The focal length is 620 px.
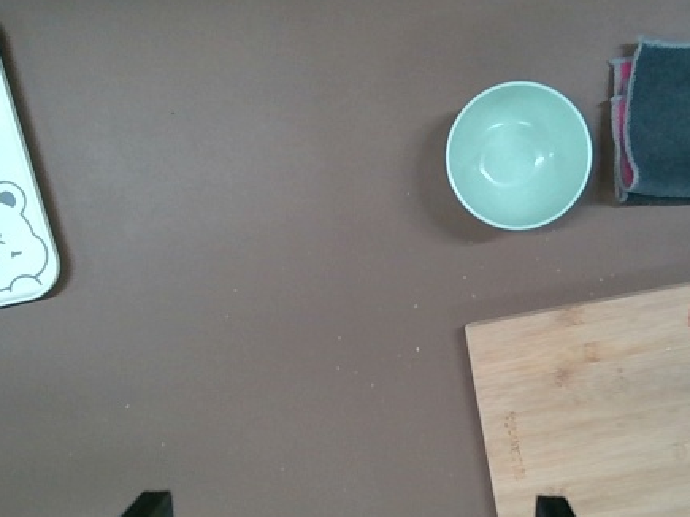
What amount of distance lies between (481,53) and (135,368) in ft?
1.43

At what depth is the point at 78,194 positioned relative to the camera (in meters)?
0.59

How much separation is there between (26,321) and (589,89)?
56.5cm

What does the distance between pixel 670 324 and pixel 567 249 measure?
11.6cm

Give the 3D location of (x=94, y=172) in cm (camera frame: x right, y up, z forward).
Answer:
(-22.8, 7.9, 58.8)

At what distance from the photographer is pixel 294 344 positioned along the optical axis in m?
0.58

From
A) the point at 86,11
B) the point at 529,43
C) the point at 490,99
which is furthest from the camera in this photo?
the point at 86,11

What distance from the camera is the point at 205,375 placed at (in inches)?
23.42

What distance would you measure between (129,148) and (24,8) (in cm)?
15.1

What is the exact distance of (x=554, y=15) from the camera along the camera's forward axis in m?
0.53

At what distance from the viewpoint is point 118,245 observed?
59.2cm

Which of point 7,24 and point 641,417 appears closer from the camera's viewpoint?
point 641,417

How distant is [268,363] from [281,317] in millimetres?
46

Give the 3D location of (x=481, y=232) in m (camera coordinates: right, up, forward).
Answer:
(0.125, 0.024, 0.556)

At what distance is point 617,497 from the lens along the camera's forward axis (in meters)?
0.55

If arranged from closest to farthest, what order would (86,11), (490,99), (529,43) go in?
1. (490,99)
2. (529,43)
3. (86,11)

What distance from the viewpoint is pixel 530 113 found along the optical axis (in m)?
0.51

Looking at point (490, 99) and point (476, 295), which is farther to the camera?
point (476, 295)

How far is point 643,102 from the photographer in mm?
514

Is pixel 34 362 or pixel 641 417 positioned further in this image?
pixel 34 362

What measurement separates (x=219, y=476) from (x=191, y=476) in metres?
0.03

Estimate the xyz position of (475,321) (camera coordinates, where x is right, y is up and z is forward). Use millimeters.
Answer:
(122, -59, 564)

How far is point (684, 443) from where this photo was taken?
1.773 feet
